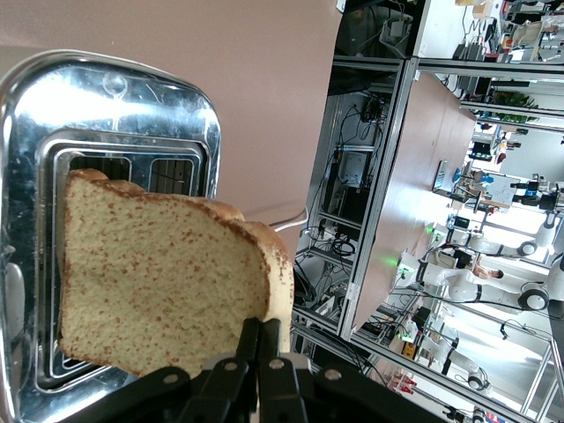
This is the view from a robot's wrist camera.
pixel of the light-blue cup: not in view
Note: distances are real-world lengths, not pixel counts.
the spot at pixel column 450, row 103 ↔ the spot at pixel column 280, row 139 distance: 1.64 meters
bread position in the image: column 163, row 278
